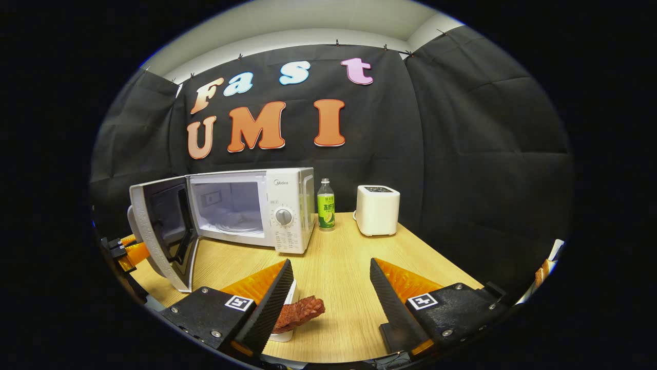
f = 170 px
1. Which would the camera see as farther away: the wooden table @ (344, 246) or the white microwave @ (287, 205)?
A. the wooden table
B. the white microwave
A
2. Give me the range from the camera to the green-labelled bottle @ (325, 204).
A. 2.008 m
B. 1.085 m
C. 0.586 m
C
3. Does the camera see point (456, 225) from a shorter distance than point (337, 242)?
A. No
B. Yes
A
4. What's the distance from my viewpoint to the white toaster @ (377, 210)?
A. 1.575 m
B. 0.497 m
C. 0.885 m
B
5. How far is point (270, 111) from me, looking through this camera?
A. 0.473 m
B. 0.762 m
B
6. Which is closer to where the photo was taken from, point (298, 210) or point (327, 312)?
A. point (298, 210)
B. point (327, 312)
B
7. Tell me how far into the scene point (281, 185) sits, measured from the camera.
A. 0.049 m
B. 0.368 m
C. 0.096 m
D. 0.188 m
B
